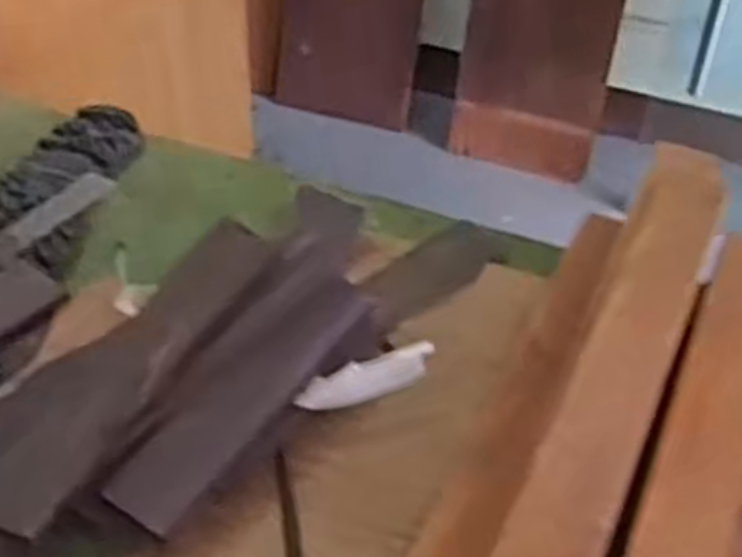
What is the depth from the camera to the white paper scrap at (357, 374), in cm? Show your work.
Edge pixels: (293, 404), (431, 360)
Actual size across the view ≈ 10.0 cm
Apparent size = √((431 − 293)² + (404 − 360)²) = 145 px
Focal length ≈ 1060 px
Depth = focal length × actual size ÷ apparent size = 1060 × 10.0 ÷ 145 = 73.1 cm
